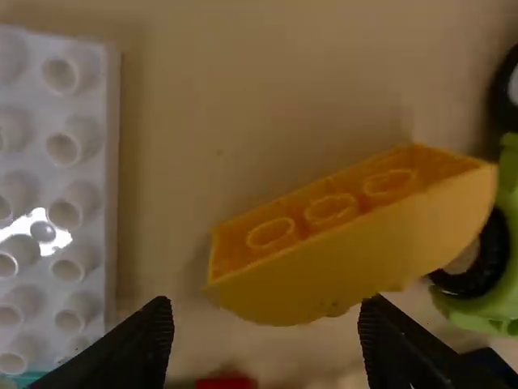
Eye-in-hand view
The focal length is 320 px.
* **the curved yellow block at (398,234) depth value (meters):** 0.069
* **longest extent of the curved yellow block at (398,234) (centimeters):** 6.8
